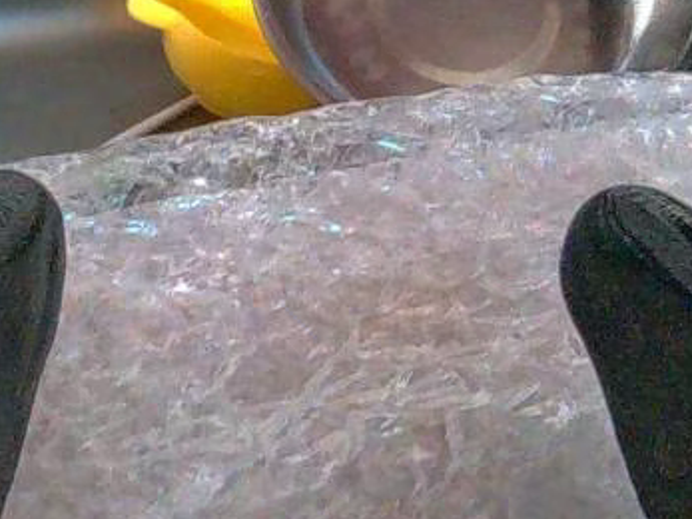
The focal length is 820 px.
The depth offset of the yellow cup seen at (192, 30) relative to the spot at (232, 202) is 242mm.
The distance between the lens and the spot at (407, 26) is 309mm.
The spot at (342, 128) appears at a camera distance of 143mm.
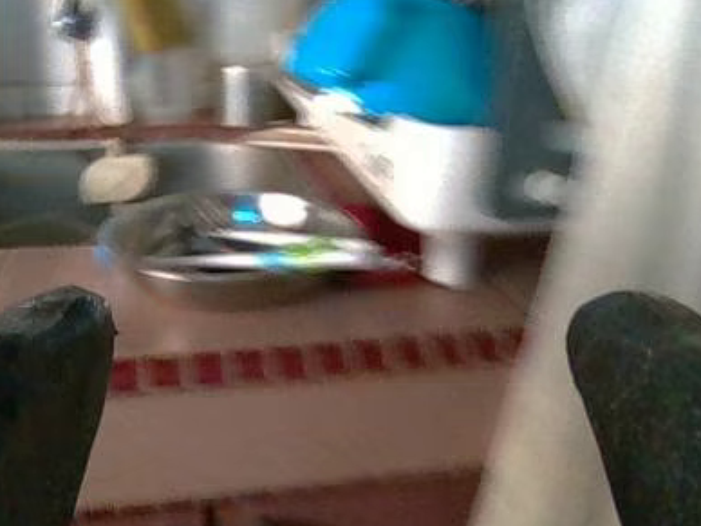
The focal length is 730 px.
The depth offset of the metal bowl seen at (241, 239) relative to the spot at (232, 497) is 59mm.
The distance between the lens and the spot at (467, 185) is 364mm.
The spot at (438, 208) appears at a camera distance of 373mm.
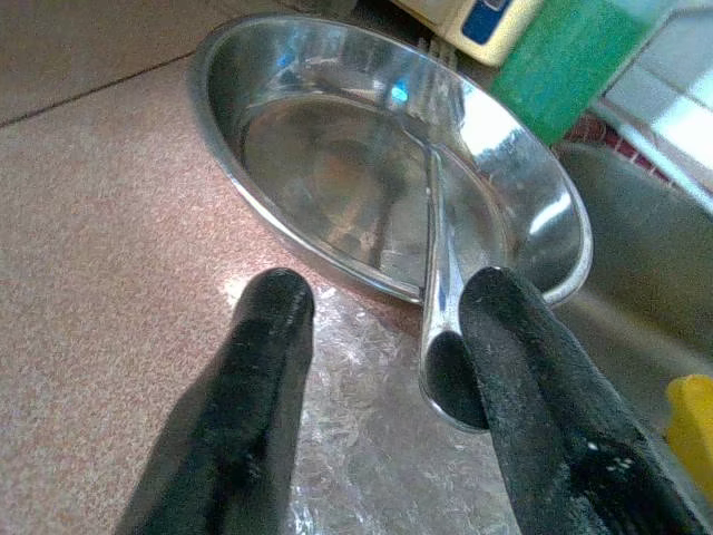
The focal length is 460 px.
The distance between the lens and the spot at (306, 156) is 181mm.
The spot at (49, 347) appears at a camera distance of 106mm.
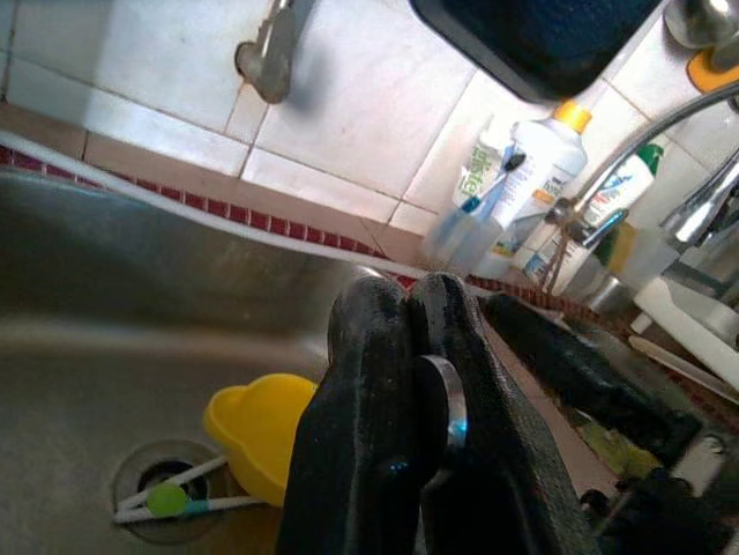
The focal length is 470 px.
The distance between the lens and the yellow cup seen at (260, 434) is 357mm.
The spot at (468, 176) appears at a camera distance of 471mm.
